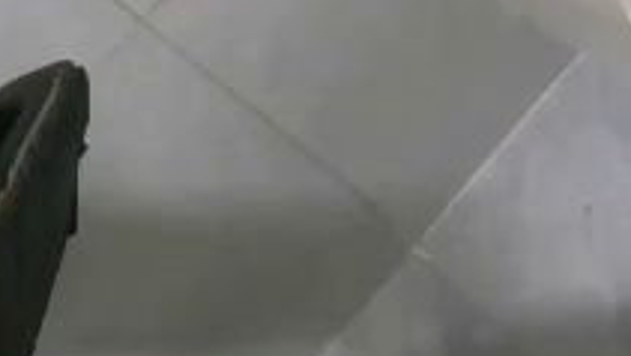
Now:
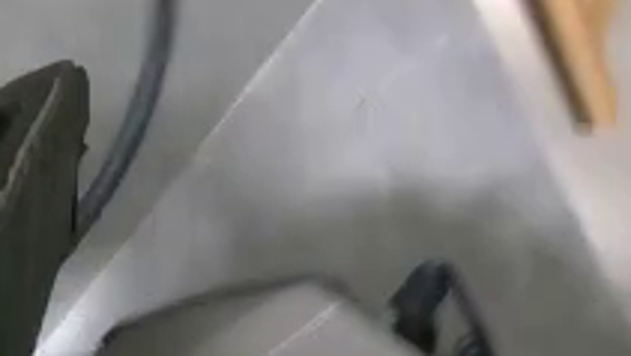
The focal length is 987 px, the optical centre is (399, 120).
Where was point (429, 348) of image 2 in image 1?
out of view
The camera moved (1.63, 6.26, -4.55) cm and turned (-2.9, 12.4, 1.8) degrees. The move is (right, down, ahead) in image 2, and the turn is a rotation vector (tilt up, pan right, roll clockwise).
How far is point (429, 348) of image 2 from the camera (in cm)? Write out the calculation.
Same point in image 1: out of view, so can't triangulate
Estimated depth ~ 88.1 cm
